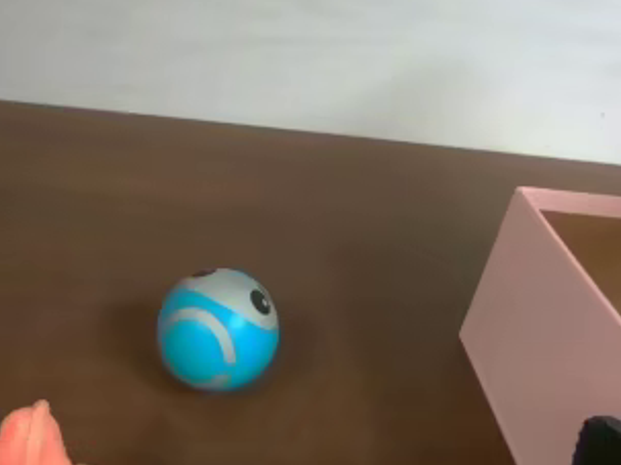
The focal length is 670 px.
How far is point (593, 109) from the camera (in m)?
0.649
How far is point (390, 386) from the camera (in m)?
0.350
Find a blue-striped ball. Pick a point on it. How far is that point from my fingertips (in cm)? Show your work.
Where the fingertips would meet: pixel (257, 456), depth ≈ 9.5 cm
Blue-striped ball: pixel (216, 312), depth ≈ 29.8 cm
Ahead = object depth - fingertip depth = 29.8 - 9.5 = 20.3 cm
Right of the fingertips ≈ -2.0 cm
Down from the fingertips ≈ 0.7 cm
Straight-line distance = √(ahead² + right² + down²) = √(20.3² + (-2.0)² + 0.7²) = 20.4 cm
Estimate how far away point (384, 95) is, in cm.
62.6
